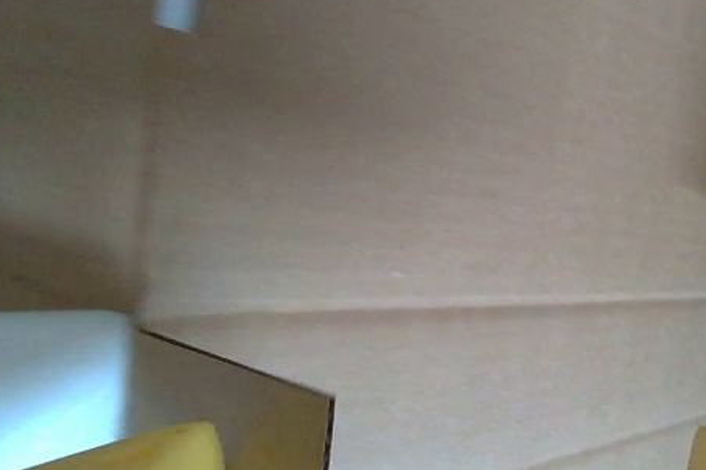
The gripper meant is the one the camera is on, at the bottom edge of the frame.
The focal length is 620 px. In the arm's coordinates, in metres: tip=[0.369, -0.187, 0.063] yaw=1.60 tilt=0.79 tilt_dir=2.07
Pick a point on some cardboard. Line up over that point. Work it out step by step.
Cardboard: pixel (465, 134)
Going straight down, the gripper lands at: (290, 365)
Error right in the image ≈ 0.049 m
Error up in the image ≈ 0.050 m
Image right, in the arm's axes = (cos(yaw), sin(yaw)) = (cos(1.60), sin(1.60)) = (-0.029, 1.000)
Image up, in the arm's axes = (-sin(yaw), cos(yaw)) = (-1.000, -0.029)
Move = error right * image right + error up * image up = 0.049 * (-0.029, 1.000) + 0.050 * (-1.000, -0.029) = (-0.051, 0.048) m
Goal = tip + move = (0.369, -0.187) + (-0.051, 0.048) = (0.318, -0.139) m
Distance to move = sqrt((-0.051)^2 + 0.048^2) = 0.070 m
Lined up to begin with (within 0.02 m)? 0.070 >= 0.02, so no
